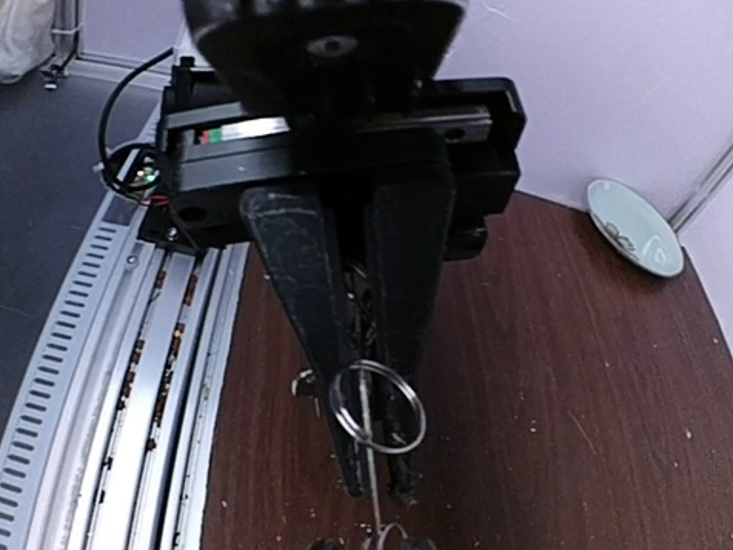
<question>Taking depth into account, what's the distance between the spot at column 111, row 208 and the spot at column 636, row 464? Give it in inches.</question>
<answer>23.5 in</answer>
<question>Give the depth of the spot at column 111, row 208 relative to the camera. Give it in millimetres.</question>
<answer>473 mm</answer>
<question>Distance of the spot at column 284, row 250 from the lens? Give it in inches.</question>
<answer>4.7 in</answer>
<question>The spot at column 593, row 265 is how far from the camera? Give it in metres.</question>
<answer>0.663 m</answer>
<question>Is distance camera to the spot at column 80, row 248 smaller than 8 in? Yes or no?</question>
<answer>no</answer>
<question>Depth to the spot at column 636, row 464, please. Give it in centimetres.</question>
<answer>47.3 cm</answer>
